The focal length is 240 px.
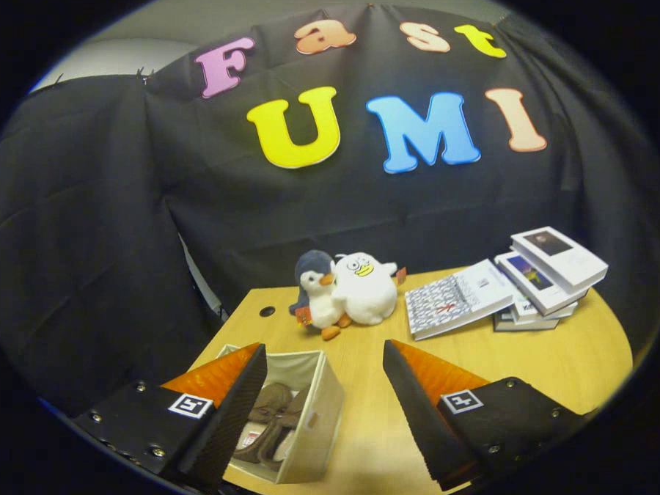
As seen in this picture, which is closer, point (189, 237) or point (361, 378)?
point (361, 378)

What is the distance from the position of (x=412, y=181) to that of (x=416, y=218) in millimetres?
150

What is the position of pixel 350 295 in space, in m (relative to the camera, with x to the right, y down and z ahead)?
(0.048, 0.130, 0.553)

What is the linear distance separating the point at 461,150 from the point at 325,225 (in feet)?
1.898

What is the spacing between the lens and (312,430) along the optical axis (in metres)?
0.228

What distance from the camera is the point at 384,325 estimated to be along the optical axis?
56.3 centimetres

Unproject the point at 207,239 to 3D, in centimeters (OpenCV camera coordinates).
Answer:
(-53.3, -4.3, 95.8)

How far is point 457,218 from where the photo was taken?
762 mm

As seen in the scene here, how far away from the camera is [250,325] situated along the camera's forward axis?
691mm

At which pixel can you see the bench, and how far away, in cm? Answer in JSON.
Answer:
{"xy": [508, 361], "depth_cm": 33.6}

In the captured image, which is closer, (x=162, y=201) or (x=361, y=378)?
(x=361, y=378)

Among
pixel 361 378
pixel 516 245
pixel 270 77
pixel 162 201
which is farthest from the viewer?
pixel 162 201

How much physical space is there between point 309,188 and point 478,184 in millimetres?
598

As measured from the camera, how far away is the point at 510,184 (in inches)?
26.15

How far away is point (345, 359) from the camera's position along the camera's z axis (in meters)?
0.489

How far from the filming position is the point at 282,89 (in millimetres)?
669

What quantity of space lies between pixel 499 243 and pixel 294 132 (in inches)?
34.91

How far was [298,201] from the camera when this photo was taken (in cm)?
84.0
